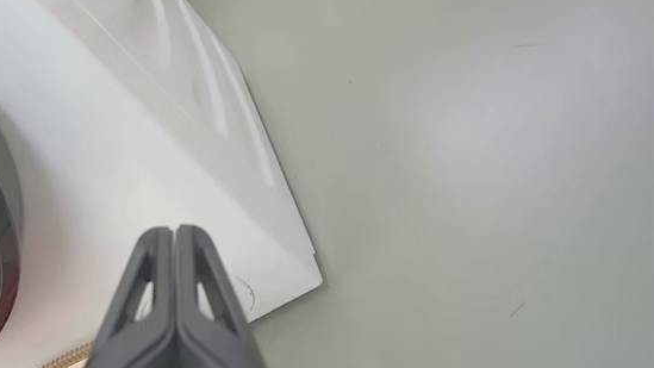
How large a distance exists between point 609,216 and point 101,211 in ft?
1.317

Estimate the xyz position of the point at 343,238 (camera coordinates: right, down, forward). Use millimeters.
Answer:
(15, 55, 634)

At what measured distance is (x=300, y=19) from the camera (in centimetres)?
89.3

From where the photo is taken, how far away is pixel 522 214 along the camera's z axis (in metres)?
0.565

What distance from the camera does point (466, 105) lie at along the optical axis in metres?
0.660

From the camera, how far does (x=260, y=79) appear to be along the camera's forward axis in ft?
2.820

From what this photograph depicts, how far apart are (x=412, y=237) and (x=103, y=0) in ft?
1.188

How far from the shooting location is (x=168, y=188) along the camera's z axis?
0.453m

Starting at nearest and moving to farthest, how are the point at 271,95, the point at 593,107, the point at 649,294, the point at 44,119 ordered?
1. the point at 44,119
2. the point at 649,294
3. the point at 593,107
4. the point at 271,95

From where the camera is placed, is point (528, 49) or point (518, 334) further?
point (528, 49)

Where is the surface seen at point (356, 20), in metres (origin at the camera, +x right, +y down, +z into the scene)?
(0.040, -0.226, 0.829)

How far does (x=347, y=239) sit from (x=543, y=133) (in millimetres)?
204

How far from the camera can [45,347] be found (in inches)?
21.23

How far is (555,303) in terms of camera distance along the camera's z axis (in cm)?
51.3

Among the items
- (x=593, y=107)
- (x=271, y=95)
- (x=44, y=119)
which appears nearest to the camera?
(x=44, y=119)

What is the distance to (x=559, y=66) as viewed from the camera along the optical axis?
636 mm

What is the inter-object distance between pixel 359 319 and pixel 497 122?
236mm

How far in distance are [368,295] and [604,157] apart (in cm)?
22.9

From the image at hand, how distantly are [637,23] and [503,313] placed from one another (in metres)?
0.306

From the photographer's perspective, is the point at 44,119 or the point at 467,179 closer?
the point at 44,119

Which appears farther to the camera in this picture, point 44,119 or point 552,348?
point 552,348

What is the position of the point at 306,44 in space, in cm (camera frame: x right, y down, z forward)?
(-2.8, -20.2, 85.4)

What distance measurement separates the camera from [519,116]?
624 mm
